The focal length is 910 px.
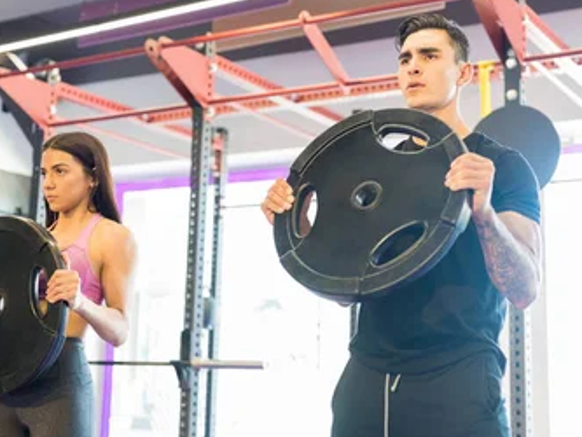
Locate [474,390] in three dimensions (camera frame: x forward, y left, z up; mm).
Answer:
(1646, -330, -309)

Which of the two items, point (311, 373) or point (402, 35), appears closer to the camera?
point (402, 35)

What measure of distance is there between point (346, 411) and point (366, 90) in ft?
9.98

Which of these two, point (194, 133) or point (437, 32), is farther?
point (194, 133)

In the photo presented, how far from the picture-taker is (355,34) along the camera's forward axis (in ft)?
23.2

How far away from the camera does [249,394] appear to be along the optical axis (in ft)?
26.9

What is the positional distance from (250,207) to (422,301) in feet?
22.0

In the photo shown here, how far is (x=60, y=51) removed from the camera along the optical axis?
28.4ft

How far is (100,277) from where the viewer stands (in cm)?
267

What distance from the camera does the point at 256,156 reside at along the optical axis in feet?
25.5

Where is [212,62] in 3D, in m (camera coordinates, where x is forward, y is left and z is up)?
(4.76, 0.41, 0.82)

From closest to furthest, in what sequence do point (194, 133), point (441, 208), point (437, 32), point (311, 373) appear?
1. point (441, 208)
2. point (437, 32)
3. point (194, 133)
4. point (311, 373)

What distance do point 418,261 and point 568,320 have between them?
5683mm

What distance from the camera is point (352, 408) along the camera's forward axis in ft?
5.74

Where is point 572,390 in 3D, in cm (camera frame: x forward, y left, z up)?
(688, -212, -130)

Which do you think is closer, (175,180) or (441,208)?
(441,208)

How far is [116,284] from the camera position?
8.69 ft

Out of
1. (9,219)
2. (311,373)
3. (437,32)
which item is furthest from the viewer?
(311,373)

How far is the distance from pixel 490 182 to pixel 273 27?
2.91 meters

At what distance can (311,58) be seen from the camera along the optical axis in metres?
7.27

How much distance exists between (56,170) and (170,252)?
6.19 m

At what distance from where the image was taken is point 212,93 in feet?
15.4

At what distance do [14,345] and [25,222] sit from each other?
33cm
